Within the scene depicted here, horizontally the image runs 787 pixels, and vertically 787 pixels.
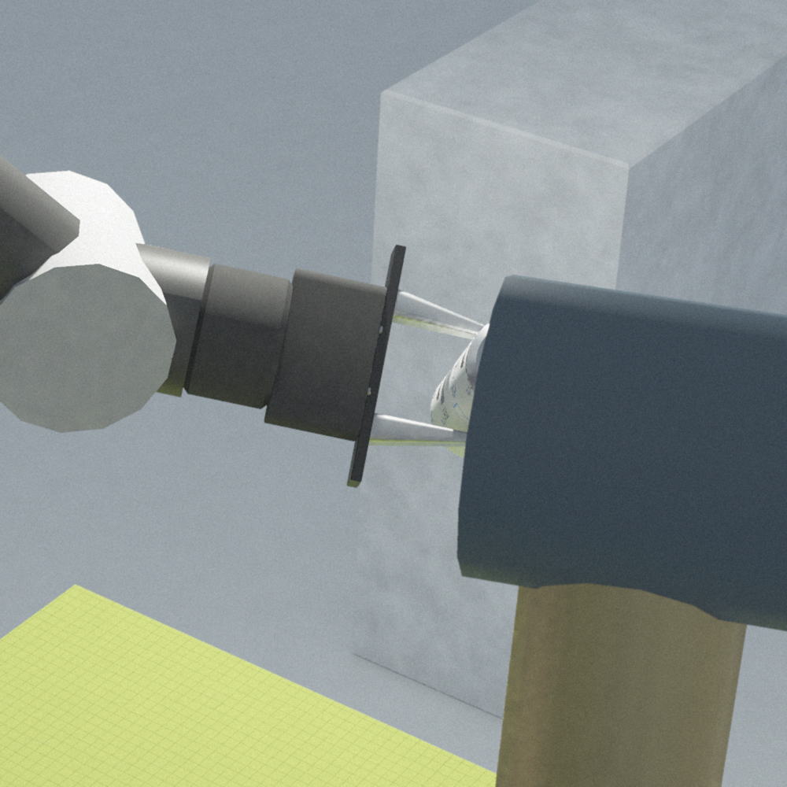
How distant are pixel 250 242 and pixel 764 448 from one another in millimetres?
3373

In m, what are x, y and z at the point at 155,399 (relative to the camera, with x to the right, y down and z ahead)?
(-0.360, 0.009, 3.511)

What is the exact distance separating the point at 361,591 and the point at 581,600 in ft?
7.507

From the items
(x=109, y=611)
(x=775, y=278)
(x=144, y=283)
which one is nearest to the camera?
(x=144, y=283)

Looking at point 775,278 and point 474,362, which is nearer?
point 474,362

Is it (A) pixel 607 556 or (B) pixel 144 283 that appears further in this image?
(B) pixel 144 283

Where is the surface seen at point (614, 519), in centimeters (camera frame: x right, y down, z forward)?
(6.0, 3.4, 63.3)

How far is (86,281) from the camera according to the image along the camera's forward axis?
116.0 cm

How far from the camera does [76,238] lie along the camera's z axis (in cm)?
117.9

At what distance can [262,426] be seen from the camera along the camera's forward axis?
3459 millimetres

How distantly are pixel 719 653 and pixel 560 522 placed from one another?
2.73 inches

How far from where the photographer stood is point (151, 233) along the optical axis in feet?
13.056

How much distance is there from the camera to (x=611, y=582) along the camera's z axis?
2.129 ft

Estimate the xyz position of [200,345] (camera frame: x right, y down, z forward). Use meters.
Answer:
(-0.099, -0.024, 1.196)

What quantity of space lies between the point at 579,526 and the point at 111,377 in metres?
0.591

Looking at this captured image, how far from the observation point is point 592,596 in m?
0.655

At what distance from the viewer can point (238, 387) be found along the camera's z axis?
120.8 centimetres

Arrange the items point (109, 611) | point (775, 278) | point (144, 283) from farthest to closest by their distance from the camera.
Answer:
point (775, 278)
point (109, 611)
point (144, 283)

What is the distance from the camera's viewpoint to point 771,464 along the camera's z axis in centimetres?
62.3

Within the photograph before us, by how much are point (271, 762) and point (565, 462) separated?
0.905m

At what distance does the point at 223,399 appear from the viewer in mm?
1222

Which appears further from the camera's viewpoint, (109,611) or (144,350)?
(109,611)

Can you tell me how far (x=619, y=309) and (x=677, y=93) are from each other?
6.606ft
